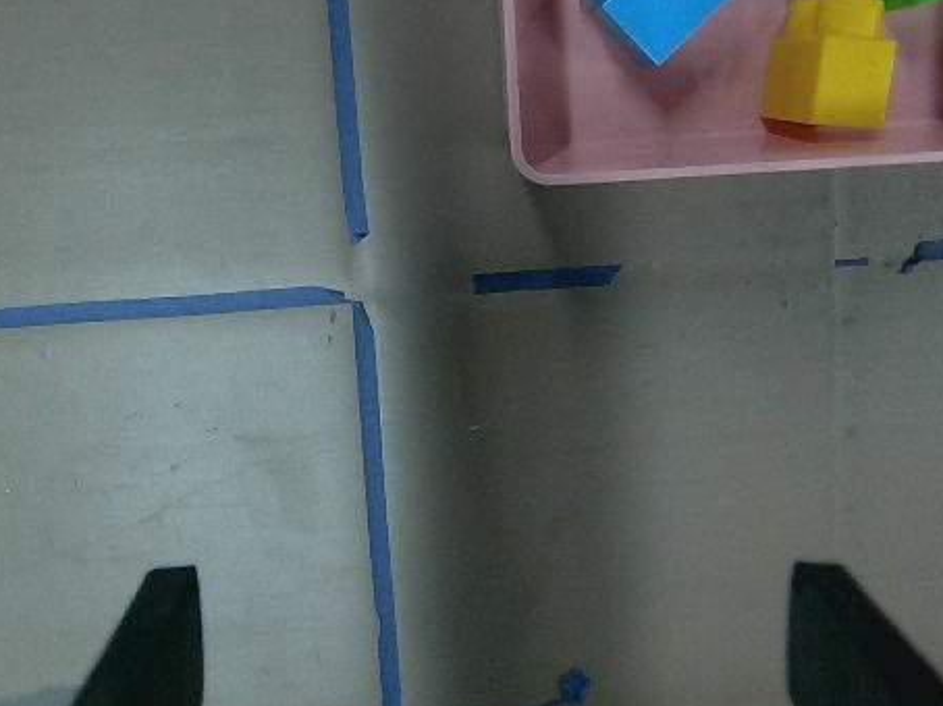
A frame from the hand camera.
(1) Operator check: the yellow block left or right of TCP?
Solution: right
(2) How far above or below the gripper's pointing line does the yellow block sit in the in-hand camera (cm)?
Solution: 10.1 centimeters up
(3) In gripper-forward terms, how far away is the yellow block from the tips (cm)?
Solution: ~26.0 centimeters
